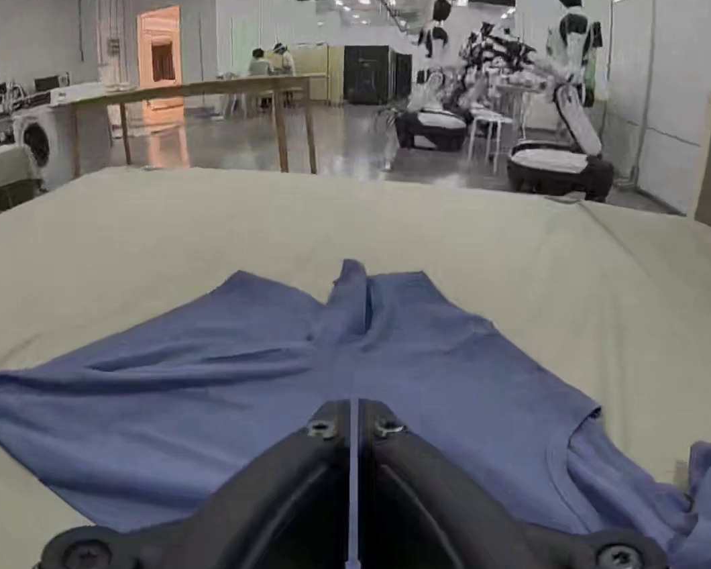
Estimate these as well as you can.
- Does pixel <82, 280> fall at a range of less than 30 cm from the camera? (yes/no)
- no
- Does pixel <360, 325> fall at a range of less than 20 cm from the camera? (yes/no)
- no
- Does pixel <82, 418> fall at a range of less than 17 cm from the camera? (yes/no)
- no
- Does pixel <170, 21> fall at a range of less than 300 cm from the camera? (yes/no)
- no
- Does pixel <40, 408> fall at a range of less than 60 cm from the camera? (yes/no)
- yes
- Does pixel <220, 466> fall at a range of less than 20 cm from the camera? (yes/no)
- no
